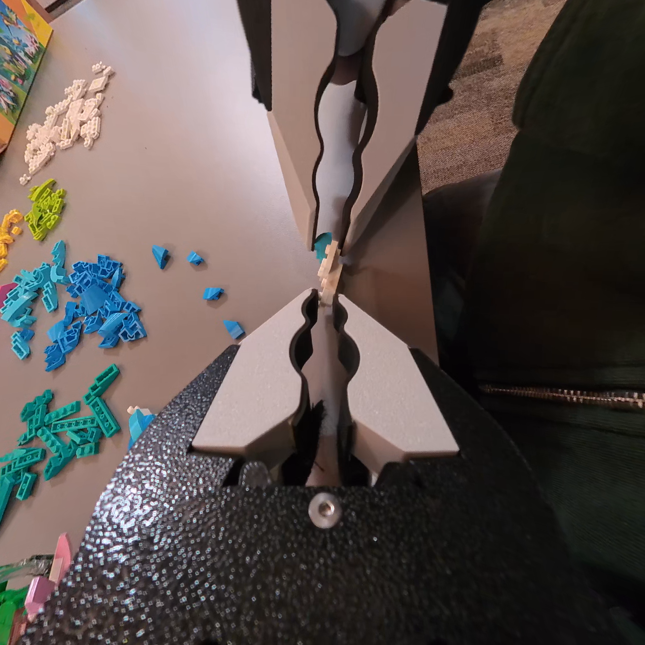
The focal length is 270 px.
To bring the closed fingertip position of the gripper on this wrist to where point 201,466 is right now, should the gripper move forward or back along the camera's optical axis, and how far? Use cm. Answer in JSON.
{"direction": "back", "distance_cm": 9.2}

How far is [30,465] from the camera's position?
20.1 centimetres

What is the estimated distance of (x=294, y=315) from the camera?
111mm

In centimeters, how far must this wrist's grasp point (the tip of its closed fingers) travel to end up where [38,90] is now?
60.8

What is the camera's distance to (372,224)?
0.534 ft

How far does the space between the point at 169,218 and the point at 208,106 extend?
120 millimetres

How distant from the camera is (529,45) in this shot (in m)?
0.93

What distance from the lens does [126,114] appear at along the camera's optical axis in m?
0.30

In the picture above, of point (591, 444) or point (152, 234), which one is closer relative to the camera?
point (591, 444)

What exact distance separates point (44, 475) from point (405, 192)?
0.31 meters

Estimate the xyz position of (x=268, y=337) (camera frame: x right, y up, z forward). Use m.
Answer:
(-0.020, -0.006, 0.100)

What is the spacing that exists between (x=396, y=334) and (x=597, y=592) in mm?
129

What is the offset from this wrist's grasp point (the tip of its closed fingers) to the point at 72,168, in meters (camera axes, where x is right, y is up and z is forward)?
(-0.286, 0.160, 0.157)

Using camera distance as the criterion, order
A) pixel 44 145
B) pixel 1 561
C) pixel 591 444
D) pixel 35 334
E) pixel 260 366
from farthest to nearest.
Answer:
pixel 44 145
pixel 35 334
pixel 1 561
pixel 591 444
pixel 260 366

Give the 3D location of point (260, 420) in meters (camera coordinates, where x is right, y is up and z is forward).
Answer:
(-0.016, -0.025, 0.070)

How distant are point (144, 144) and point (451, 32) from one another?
0.29m

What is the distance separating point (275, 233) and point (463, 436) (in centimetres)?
16.3

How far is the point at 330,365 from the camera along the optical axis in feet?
0.49

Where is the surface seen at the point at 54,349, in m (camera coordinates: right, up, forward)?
(-0.218, -0.022, 0.220)

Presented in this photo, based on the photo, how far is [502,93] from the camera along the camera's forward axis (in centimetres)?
91.5

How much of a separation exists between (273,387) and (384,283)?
0.10 metres

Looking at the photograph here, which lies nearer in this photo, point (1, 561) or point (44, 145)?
point (1, 561)

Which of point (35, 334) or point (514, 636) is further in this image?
point (35, 334)

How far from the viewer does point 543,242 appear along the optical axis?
0.14m

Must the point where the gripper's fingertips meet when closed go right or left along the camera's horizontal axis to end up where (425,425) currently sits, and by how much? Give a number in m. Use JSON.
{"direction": "right", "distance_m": 0.026}

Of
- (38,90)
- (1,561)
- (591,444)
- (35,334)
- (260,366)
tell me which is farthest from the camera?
(38,90)

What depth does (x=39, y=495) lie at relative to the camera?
191 mm
